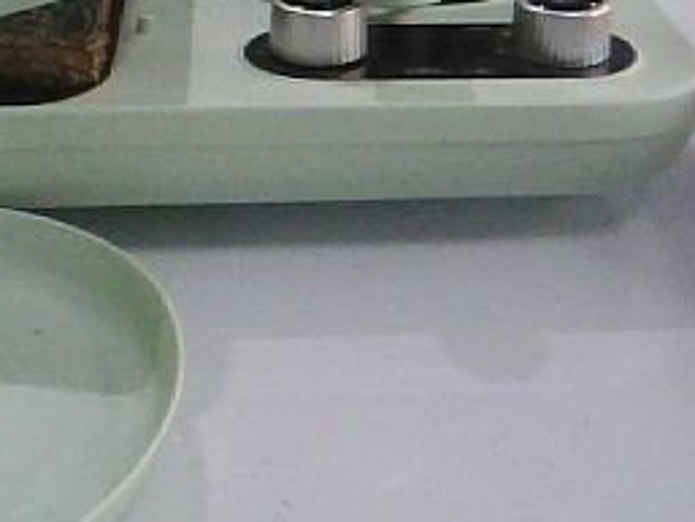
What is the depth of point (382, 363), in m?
0.40
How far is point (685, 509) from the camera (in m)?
0.34
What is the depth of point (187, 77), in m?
0.45
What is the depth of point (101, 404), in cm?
37.2
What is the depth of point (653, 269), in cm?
44.8
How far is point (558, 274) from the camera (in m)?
0.45
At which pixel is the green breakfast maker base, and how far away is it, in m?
(198, 109), 0.427 m
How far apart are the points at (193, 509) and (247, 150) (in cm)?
12.4
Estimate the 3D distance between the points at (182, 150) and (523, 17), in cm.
12.5
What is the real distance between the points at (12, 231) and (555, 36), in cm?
19.0
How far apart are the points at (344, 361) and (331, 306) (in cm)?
3.0
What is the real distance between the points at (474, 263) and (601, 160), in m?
0.06
